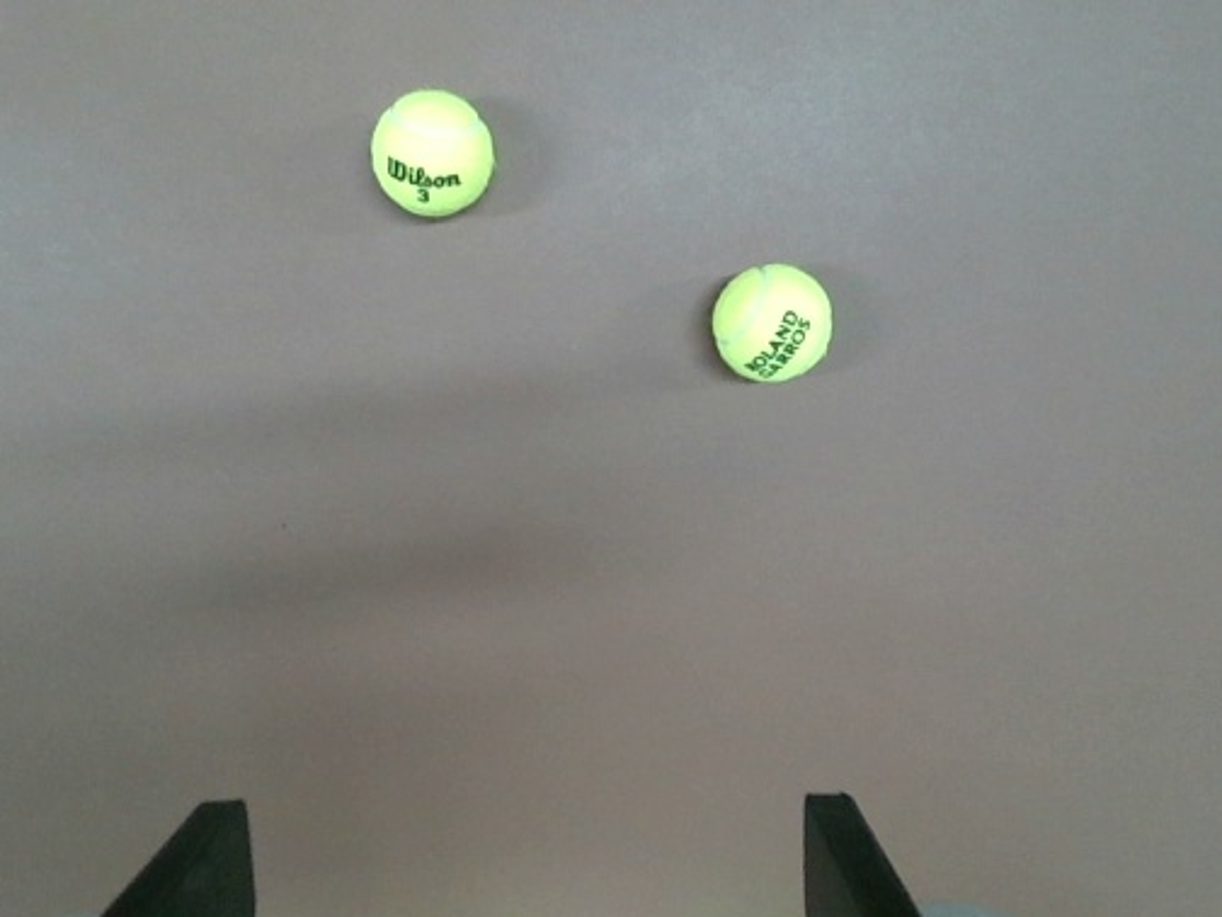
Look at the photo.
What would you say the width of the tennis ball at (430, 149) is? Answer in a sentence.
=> The tennis ball at (430, 149) has a width of 2.6in.
